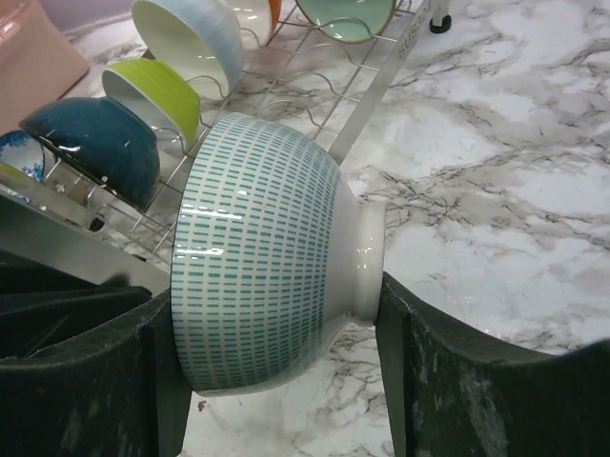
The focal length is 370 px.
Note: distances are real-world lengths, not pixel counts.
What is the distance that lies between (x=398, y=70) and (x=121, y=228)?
36.5 centimetres

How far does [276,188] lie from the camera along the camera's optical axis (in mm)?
110

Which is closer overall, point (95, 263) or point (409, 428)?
point (409, 428)

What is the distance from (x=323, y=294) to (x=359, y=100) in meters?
0.34

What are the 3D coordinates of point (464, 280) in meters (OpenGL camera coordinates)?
(0.128, -0.040, -0.304)

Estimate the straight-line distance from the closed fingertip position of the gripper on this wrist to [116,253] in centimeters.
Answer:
9.7

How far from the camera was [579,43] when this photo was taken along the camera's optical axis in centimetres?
35.6

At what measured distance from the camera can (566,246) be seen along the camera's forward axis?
291mm

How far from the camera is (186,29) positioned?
0.39m

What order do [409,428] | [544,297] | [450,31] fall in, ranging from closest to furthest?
[409,428]
[544,297]
[450,31]

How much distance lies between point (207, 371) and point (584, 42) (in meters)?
0.45

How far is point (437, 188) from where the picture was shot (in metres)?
0.34

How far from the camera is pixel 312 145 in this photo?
0.13 m

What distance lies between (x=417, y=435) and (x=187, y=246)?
0.244 ft

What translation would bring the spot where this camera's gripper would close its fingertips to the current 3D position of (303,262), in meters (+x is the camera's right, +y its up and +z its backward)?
(0.005, 0.010, 0.039)

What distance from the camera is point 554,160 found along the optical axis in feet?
1.05

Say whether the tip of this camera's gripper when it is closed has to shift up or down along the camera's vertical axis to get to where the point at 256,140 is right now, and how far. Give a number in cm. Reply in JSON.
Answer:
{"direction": "up", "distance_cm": 4.8}

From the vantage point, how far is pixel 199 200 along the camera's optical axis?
0.10 metres

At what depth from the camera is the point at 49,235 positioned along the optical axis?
6.00 inches

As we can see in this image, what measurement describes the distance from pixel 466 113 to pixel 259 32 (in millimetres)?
247

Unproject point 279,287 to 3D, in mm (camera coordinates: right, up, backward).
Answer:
(-8, -16, -106)

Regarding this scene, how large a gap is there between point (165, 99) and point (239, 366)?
30.2cm

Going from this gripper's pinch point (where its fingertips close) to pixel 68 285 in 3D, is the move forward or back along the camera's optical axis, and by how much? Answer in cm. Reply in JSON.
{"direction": "forward", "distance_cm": 3.2}

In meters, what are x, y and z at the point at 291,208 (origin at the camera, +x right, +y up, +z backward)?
(-0.005, 0.007, -0.110)

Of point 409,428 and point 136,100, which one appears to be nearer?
point 409,428

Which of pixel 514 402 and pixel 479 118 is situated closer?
pixel 514 402

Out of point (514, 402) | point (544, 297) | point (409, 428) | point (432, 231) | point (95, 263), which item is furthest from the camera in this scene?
point (432, 231)
